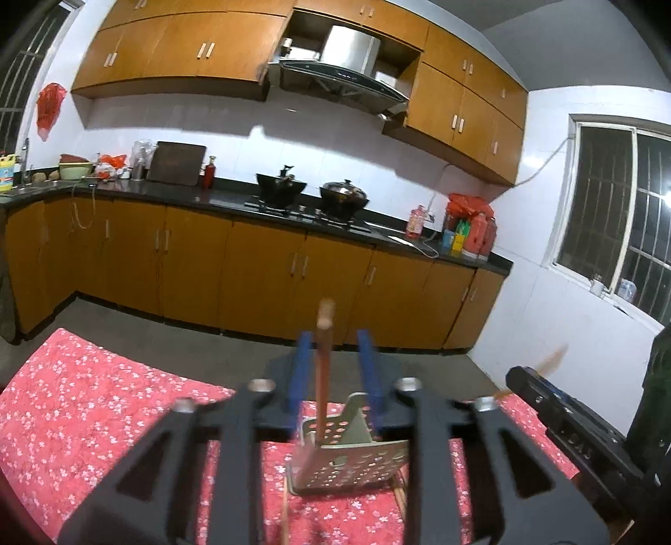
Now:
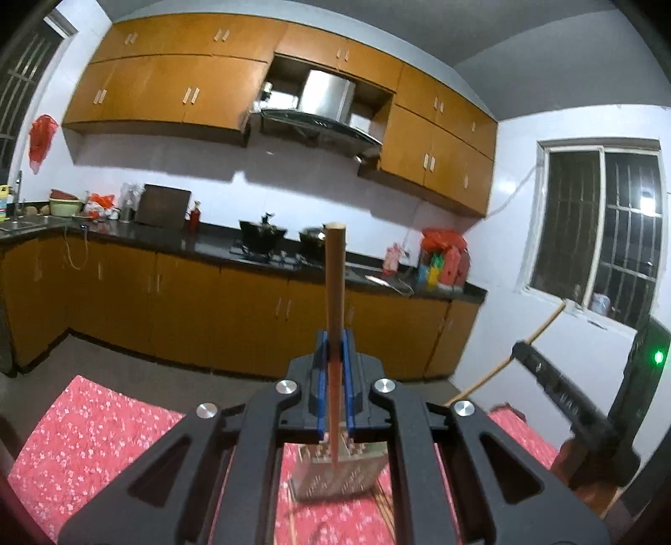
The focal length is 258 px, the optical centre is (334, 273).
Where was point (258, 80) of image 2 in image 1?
[277, 34]
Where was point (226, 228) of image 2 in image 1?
[242, 183]
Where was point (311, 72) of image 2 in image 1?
[333, 28]
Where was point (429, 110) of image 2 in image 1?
[458, 71]
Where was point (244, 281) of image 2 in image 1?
[259, 235]
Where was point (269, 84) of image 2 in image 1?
[288, 39]
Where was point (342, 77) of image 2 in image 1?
[367, 33]
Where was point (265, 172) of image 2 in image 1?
[284, 127]
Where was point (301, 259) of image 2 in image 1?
[320, 214]
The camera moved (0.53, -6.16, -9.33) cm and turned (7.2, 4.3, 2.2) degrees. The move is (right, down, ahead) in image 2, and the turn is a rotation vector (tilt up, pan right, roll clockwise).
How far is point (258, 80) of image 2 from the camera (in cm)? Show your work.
Match in image 1: (277, 34)
Lens distortion: too large to triangulate
Depth ≈ 123.6 cm
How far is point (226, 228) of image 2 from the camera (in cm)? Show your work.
Match in image 1: (242, 183)
Lens distortion: too large to triangulate
Depth ≈ 174.4 cm
